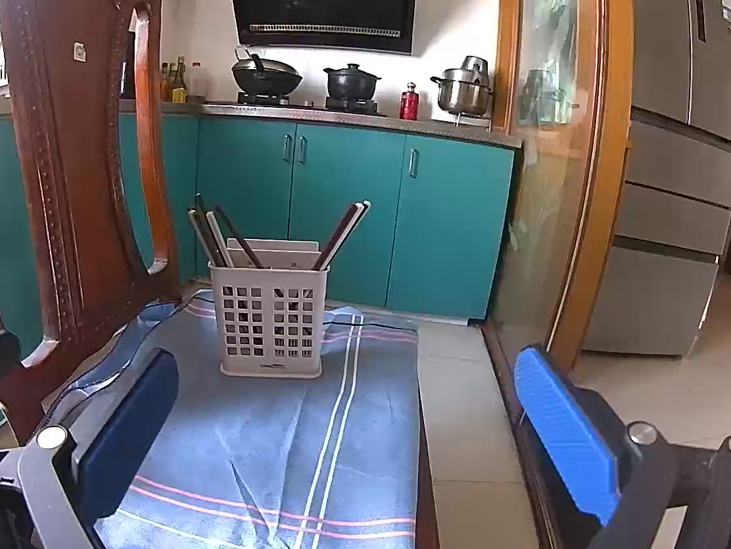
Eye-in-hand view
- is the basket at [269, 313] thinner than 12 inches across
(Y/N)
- Y.
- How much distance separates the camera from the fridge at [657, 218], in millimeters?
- Approx. 1266 millimeters.
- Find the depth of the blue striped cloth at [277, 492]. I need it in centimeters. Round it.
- Approx. 32 centimeters.
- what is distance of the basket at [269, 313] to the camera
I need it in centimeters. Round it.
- Approx. 48 centimeters.
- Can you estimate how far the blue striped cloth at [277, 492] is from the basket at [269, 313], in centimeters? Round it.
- Approx. 22 centimeters.
